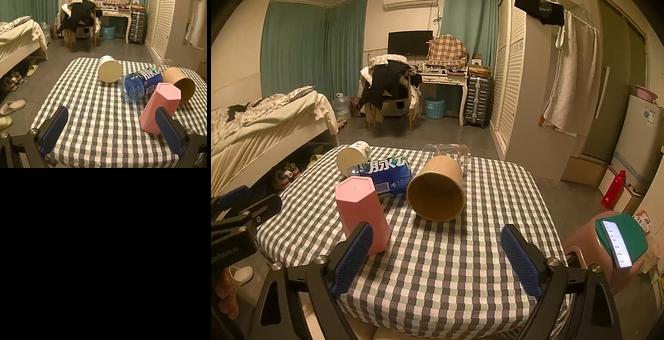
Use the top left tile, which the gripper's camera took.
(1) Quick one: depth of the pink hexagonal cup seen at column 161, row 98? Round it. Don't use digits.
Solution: Seventeen centimetres
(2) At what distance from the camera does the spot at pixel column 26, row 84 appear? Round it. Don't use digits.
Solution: One hundred eleven centimetres
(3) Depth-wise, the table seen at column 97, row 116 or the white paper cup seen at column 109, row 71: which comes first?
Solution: The table
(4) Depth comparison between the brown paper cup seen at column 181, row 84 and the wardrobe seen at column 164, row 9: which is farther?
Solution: The wardrobe
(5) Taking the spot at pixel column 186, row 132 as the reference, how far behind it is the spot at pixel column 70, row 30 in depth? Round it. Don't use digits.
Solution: One hundred seventy centimetres
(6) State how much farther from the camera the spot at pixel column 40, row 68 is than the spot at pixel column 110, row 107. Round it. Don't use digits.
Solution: One hundred eleven centimetres
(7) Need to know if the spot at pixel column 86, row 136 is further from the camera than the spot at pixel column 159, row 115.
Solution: Yes
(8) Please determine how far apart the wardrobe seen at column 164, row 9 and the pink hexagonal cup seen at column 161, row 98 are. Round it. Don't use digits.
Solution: One hundred seventy-four centimetres
